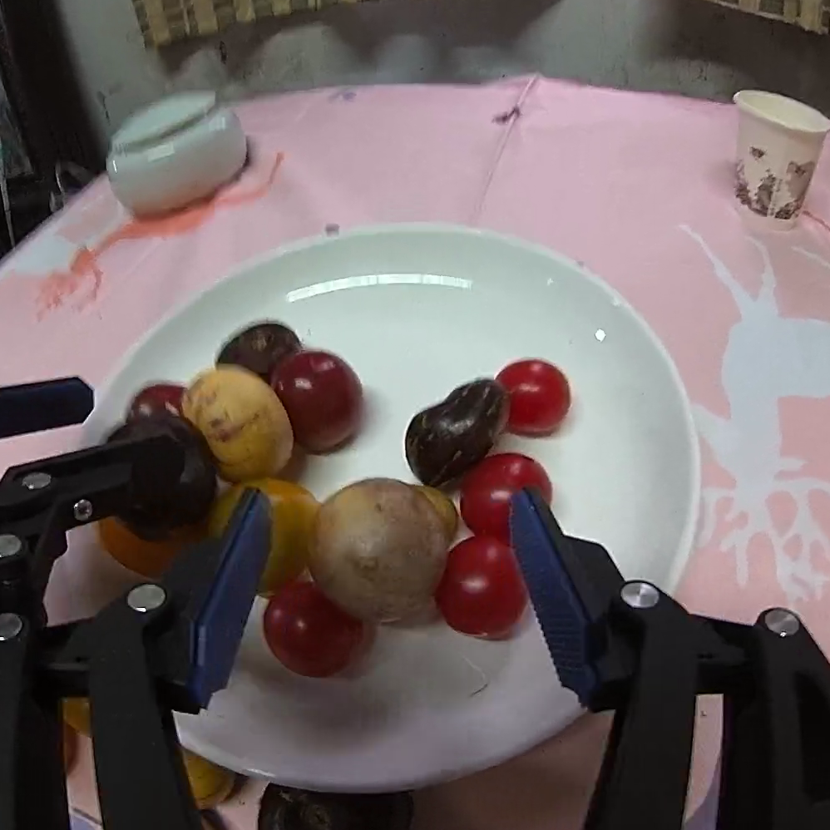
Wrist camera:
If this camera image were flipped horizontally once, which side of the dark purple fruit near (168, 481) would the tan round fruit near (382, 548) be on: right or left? left
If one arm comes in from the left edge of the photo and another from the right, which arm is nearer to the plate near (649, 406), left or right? right
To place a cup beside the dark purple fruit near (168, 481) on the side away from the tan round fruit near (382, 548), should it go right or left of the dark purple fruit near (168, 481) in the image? left
